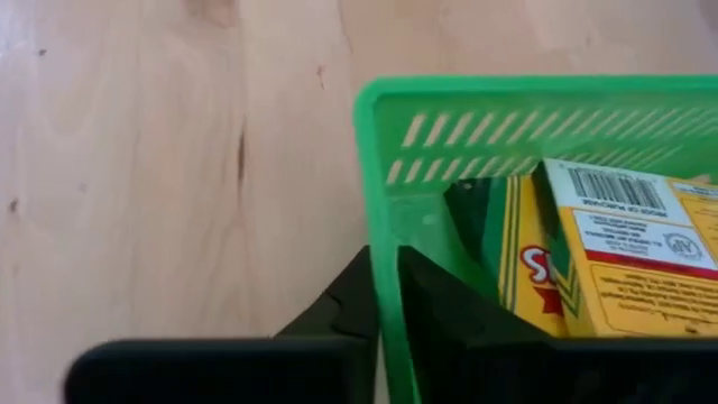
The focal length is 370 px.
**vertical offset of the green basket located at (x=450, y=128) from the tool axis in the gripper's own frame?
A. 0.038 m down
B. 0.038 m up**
B. 0.038 m up

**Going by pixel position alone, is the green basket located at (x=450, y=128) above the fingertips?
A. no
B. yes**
B. yes

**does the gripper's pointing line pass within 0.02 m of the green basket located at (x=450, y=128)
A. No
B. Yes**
A. No

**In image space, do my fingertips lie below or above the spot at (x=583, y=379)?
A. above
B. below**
A. above

